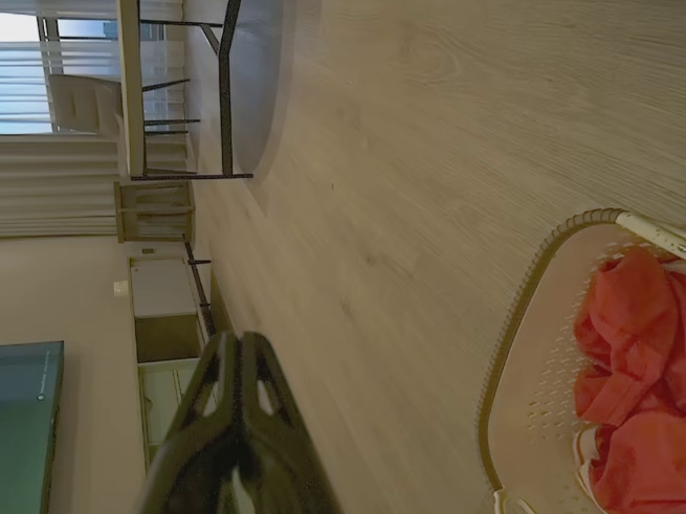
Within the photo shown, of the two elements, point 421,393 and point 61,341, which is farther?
point 61,341

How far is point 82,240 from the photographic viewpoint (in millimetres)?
3960

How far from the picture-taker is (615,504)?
488 mm

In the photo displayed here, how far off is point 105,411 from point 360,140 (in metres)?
2.19

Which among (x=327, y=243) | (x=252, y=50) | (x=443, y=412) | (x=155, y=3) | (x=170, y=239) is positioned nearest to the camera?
(x=443, y=412)

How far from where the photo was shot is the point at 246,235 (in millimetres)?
2073

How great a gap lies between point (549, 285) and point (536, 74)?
298mm

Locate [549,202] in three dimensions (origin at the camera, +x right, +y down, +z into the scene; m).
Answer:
(0.229, -0.062, 0.651)

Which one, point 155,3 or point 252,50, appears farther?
point 155,3

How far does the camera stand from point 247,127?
194.5 centimetres

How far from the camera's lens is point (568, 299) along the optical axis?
0.49m

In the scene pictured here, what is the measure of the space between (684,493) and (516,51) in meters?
0.49

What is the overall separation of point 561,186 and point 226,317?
6.987ft

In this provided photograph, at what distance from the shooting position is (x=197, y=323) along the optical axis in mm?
2424

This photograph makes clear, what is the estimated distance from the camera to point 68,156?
3.68 m

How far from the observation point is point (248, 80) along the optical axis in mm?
1867

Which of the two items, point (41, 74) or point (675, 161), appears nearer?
point (675, 161)

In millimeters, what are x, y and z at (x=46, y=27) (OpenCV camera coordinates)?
(-2066, -1632, 3324)

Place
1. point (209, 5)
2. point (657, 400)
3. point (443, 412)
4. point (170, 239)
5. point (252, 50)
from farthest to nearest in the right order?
point (170, 239) > point (209, 5) > point (252, 50) > point (443, 412) > point (657, 400)

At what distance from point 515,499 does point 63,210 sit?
4124 millimetres

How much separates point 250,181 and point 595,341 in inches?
62.97

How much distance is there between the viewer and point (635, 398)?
47.7 cm

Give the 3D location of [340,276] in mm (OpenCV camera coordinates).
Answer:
(-8, 46, 1221)
